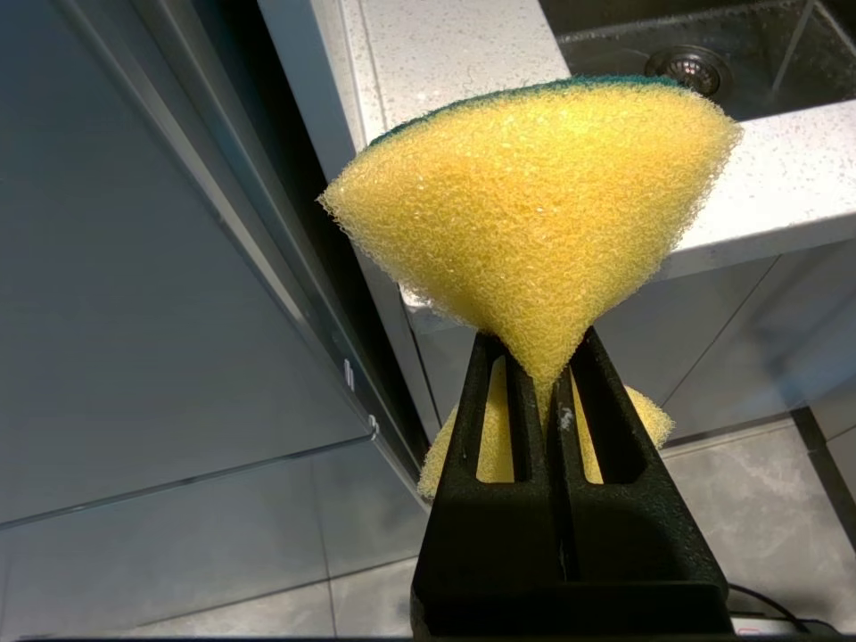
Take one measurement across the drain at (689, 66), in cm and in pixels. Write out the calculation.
Physical span ≈ 11.2 cm
Edges: (654, 53), (730, 82)
Apparent span = √((730 − 654)² + (82 − 53)²) = 81 px
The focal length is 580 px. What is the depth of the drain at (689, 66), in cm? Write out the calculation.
Distance = focal length × physical span / apparent span = 580 × 11.2 / 81 = 80.2 cm
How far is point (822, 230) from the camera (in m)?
0.411
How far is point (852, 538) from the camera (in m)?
1.032
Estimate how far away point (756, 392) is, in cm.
84.6
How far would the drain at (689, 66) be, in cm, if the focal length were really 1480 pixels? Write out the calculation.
Distance = focal length × physical span / apparent span = 1480 × 11.2 / 81 = 204.6 cm
